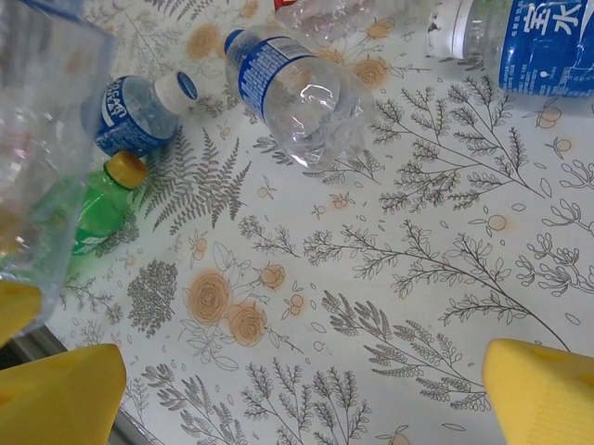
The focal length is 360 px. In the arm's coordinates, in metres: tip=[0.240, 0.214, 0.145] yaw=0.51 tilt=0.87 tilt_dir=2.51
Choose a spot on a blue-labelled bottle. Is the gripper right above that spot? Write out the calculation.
Blue-labelled bottle: at (535, 44)
Going straight down, the gripper lands at: (404, 350)
Error right in the picture ≈ 0.085 m
Error up in the picture ≈ 0.136 m
Picture right, in the arm's axes = (cos(yaw), sin(yaw)) = (cos(0.51), sin(0.51)) = (0.873, 0.488)
Picture up, in the arm's axes = (-sin(yaw), cos(yaw)) = (-0.488, 0.873)
Move = error right × picture right + error up × picture up = 0.085 × (0.873, 0.488) + 0.136 × (-0.488, 0.873) = (0.008, 0.160) m
New position = tip + move = (0.240, 0.214) + (0.008, 0.160) = (0.248, 0.374) m
Length of the move = √(0.008² + 0.160²) = 0.160 m
Lined up (within 0.02 m)? 0.160 ≥ 0.02, so no
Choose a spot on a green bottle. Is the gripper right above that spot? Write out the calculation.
Green bottle: at (104, 210)
Going straight down, the gripper lands at: (404, 350)
Error right in the picture ≈ -0.225 m
Error up in the picture ≈ 0.111 m
Picture right, in the arm's axes = (cos(yaw), sin(yaw)) = (cos(0.51), sin(0.51)) = (0.873, 0.488)
Picture up, in the arm's axes = (-sin(yaw), cos(yaw)) = (-0.488, 0.873)
Move = error right × picture right + error up × picture up = -0.225 × (0.873, 0.488) + 0.111 × (-0.488, 0.873) = (-0.251, -0.013) m
New position = tip + move = (0.240, 0.214) + (-0.251, -0.013) = (-0.011, 0.201) m
Length of the move = √((-0.251)² + (-0.013)²) = 0.251 m
Lined up (within 0.02 m)? 0.251 ≥ 0.02, so no
